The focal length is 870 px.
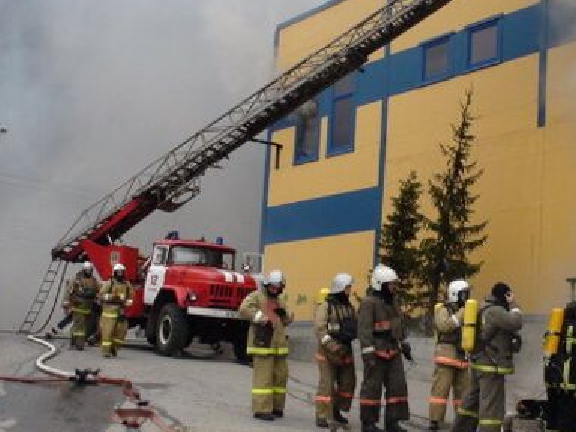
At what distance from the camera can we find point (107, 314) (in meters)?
13.5

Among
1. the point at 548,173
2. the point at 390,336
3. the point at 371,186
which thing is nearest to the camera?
the point at 390,336

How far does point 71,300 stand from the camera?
14861 millimetres

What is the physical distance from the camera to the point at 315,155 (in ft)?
71.8

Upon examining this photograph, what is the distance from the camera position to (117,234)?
18.2 metres

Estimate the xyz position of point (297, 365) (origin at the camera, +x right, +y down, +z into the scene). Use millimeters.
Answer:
(183, 2733, 15981)

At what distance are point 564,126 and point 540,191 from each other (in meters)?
1.24

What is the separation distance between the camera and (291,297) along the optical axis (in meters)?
21.4

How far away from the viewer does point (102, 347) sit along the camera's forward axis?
13532 millimetres

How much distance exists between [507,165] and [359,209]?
179 inches

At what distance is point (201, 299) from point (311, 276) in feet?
22.7

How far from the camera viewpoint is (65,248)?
1865 cm

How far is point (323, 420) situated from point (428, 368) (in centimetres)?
632

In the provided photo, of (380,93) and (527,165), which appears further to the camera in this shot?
(380,93)

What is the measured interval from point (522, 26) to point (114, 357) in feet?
31.8

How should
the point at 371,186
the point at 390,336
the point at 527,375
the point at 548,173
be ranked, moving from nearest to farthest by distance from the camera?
the point at 390,336
the point at 527,375
the point at 548,173
the point at 371,186

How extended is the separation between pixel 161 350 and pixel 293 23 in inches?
465

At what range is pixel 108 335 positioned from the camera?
13452 mm

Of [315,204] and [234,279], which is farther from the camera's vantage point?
[315,204]

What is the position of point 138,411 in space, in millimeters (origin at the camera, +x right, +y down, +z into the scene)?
(-1220, 1607, 7271)

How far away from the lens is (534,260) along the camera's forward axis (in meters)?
15.5

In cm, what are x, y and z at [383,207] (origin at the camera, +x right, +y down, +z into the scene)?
(214, -19, 1945)

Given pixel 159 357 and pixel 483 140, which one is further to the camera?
pixel 483 140
